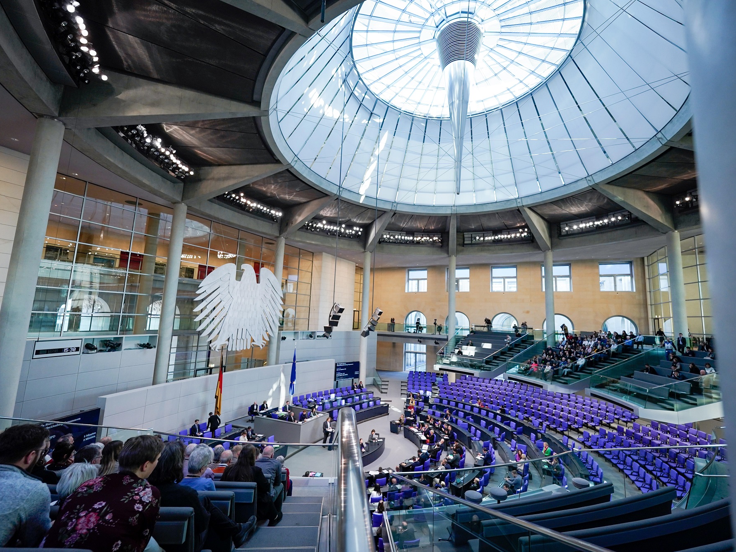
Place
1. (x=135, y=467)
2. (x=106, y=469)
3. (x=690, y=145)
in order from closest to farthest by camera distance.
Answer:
1. (x=135, y=467)
2. (x=106, y=469)
3. (x=690, y=145)

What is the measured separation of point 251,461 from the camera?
4674mm

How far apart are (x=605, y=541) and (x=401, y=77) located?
18.7 metres

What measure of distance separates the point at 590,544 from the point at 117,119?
1239 cm

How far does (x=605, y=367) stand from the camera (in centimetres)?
1715

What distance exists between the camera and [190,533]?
2866 millimetres

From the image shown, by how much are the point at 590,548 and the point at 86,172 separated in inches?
666

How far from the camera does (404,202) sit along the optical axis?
22.7 meters

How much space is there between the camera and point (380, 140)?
20036 mm

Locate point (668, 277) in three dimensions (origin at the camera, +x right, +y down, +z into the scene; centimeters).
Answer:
(1598, 9, 1979)

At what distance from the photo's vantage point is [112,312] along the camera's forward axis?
15400mm

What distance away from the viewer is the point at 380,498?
9.39 m

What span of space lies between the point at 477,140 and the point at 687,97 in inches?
365

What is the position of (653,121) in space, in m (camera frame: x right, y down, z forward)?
(10.86, -5.87, 14.20)

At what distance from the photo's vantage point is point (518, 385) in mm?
19277

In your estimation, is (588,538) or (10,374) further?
(10,374)

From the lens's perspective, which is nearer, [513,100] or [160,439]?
[160,439]

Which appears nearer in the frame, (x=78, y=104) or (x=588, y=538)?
(x=588, y=538)

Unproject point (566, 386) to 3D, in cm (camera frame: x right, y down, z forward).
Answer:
(931, 514, 1766)

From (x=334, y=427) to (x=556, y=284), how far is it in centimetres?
2049

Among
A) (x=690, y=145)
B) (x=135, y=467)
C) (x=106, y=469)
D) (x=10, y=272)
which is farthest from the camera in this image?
(x=690, y=145)

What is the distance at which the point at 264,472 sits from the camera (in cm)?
484

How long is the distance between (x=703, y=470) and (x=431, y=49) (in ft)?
55.2
